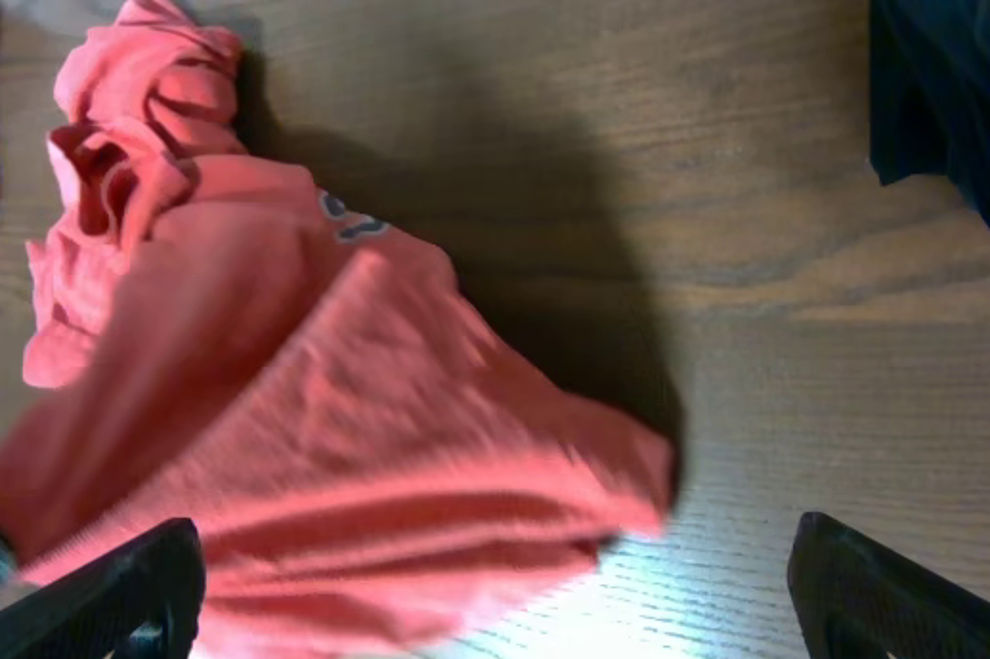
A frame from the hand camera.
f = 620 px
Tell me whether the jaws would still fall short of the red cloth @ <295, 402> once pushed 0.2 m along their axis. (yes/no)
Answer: No
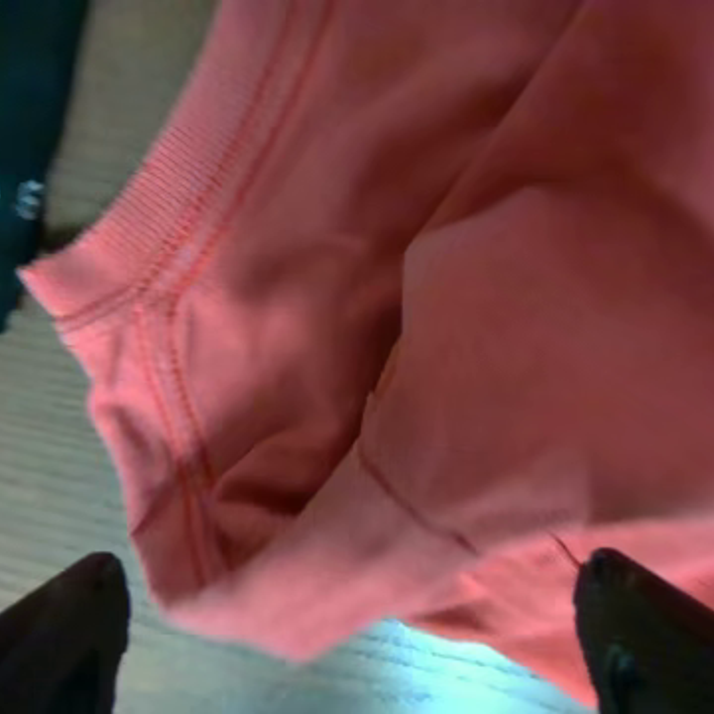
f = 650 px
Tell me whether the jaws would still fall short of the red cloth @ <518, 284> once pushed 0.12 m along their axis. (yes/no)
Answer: No
